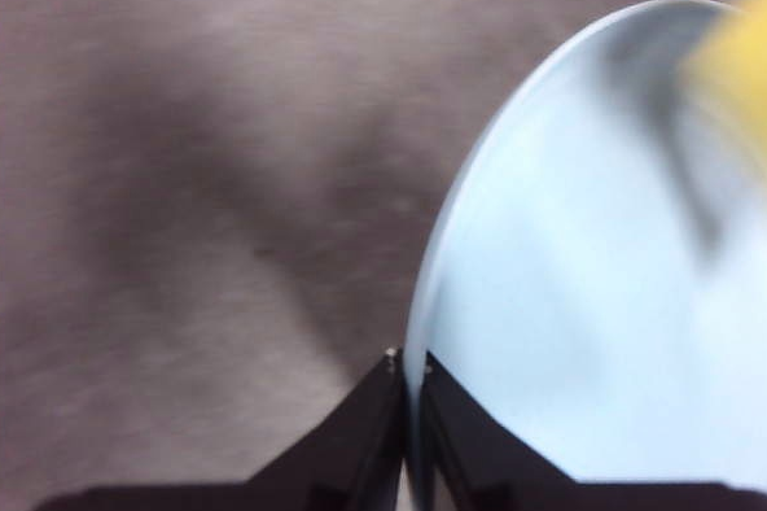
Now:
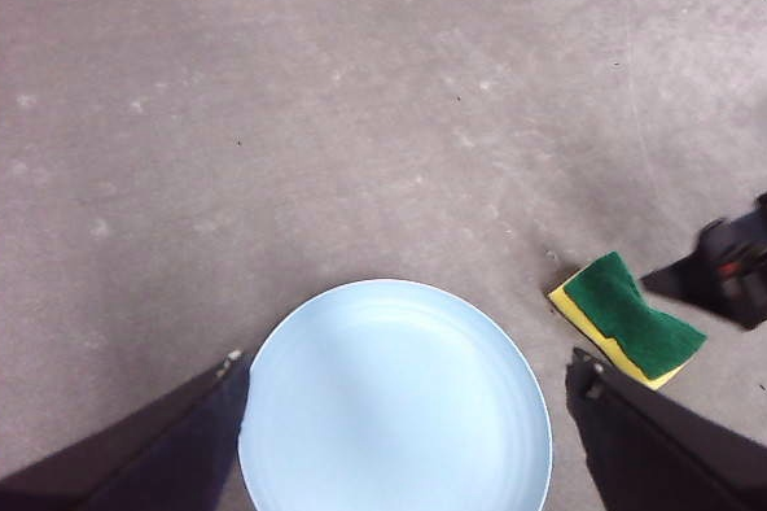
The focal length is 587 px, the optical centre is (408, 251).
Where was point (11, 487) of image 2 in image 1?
on the gripper
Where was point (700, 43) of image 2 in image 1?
out of view
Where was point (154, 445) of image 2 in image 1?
on the gripper
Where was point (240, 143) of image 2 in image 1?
out of view
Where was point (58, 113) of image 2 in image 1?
out of view
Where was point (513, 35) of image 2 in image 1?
out of view
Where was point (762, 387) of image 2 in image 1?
out of view
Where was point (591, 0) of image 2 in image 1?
out of view
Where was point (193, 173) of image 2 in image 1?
out of view
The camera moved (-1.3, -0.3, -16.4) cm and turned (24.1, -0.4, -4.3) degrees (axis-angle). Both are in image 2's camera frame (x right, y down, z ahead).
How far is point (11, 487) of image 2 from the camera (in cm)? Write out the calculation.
Match in image 1: it moves with the camera, so can't triangulate
Estimated depth ≈ 7.5 cm
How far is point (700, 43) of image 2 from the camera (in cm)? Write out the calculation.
Match in image 1: out of view, so can't triangulate
Estimated depth ≈ 77.7 cm
